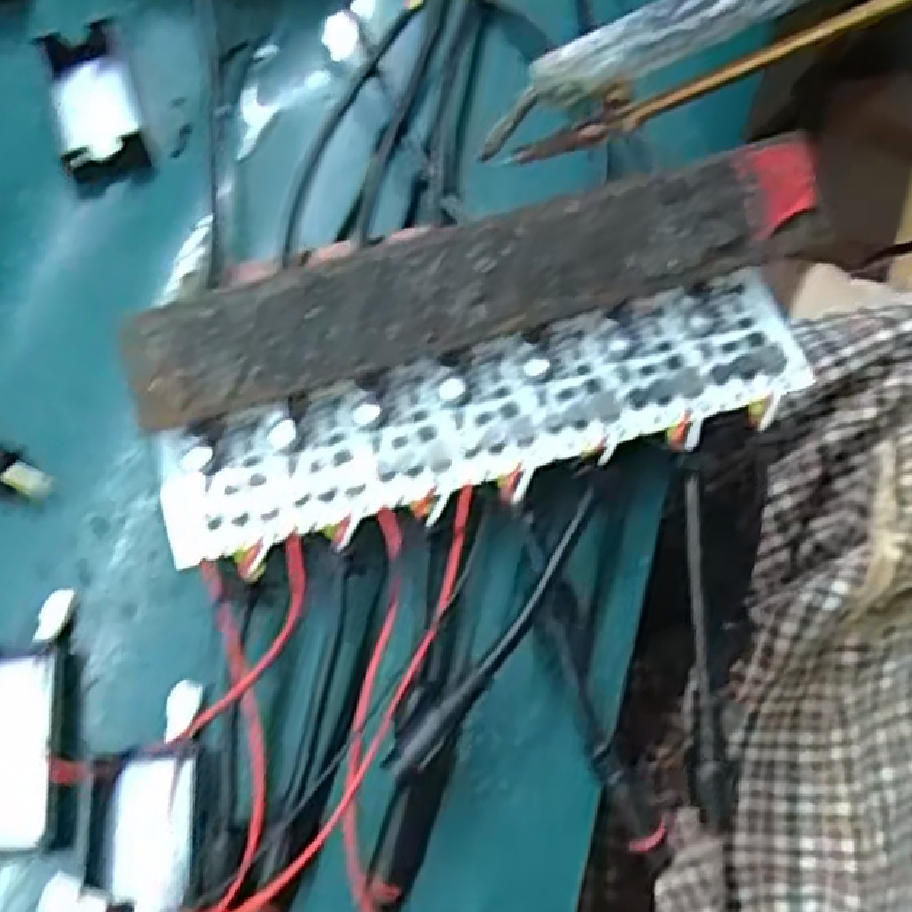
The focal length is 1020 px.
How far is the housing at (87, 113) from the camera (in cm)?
34.7
